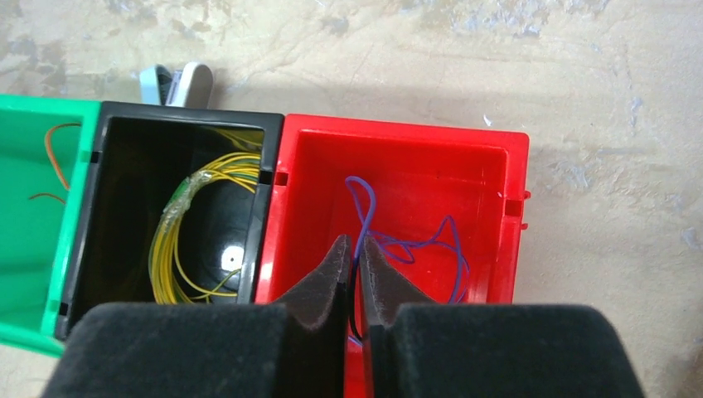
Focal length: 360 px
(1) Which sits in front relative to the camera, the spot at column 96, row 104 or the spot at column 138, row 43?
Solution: the spot at column 96, row 104
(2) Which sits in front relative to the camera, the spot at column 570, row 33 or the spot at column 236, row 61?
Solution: the spot at column 570, row 33
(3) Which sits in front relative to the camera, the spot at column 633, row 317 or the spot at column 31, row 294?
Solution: the spot at column 633, row 317
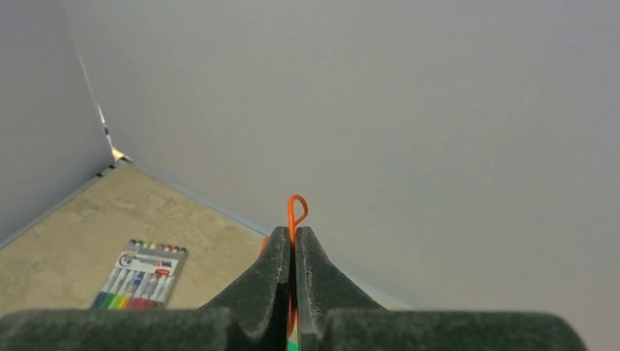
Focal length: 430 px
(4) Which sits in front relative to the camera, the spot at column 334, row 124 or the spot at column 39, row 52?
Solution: the spot at column 334, row 124
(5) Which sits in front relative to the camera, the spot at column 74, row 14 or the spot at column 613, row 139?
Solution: the spot at column 613, row 139
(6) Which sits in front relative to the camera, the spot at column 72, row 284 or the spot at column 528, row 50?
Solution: the spot at column 528, row 50
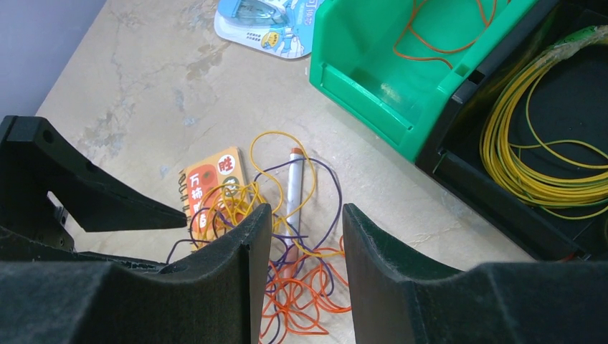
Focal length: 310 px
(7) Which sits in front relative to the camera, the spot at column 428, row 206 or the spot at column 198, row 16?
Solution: the spot at column 428, row 206
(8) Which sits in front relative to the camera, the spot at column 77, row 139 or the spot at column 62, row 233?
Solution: the spot at column 62, row 233
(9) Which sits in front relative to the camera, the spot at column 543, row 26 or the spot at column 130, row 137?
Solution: the spot at column 543, row 26
